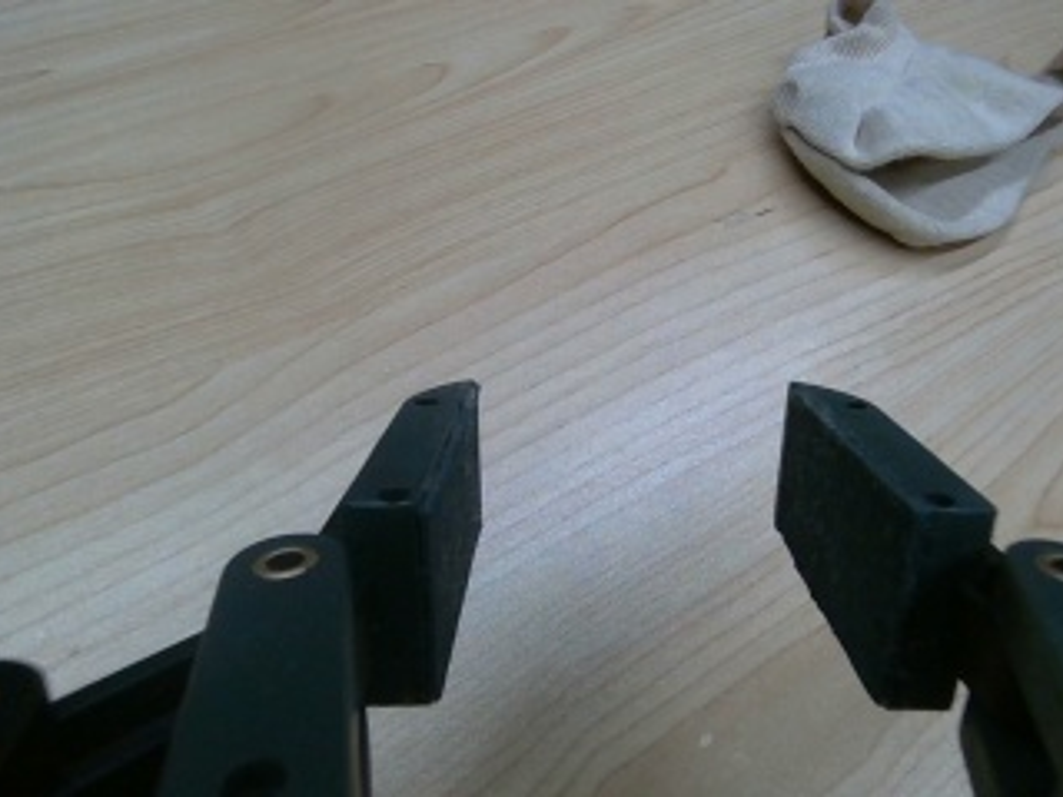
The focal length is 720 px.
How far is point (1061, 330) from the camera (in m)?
0.188
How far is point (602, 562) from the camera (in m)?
0.147
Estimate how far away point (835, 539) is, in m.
0.088
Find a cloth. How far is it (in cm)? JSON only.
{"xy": [915, 124], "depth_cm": 19.4}
